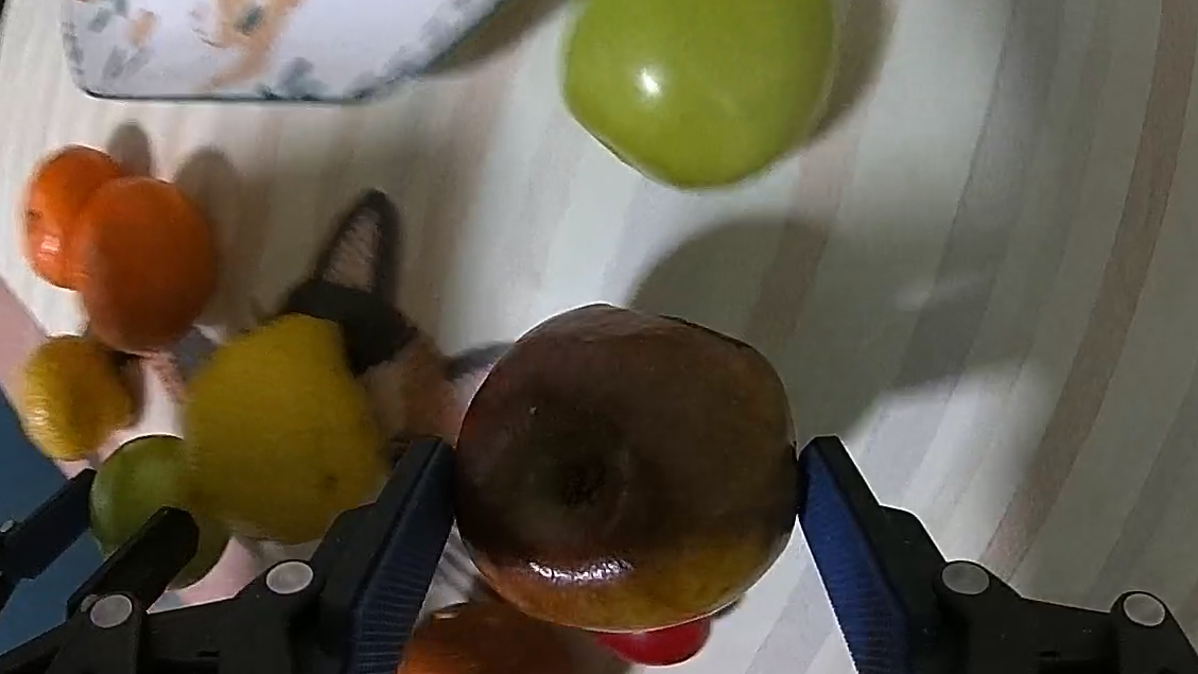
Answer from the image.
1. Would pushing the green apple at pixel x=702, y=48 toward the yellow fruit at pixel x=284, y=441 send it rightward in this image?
no
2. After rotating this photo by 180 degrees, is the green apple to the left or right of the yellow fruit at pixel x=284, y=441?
left
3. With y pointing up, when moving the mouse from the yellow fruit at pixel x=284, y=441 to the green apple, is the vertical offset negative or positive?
positive
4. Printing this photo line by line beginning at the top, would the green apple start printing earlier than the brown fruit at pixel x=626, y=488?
yes
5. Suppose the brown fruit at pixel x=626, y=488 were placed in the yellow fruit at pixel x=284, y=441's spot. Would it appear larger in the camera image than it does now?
no
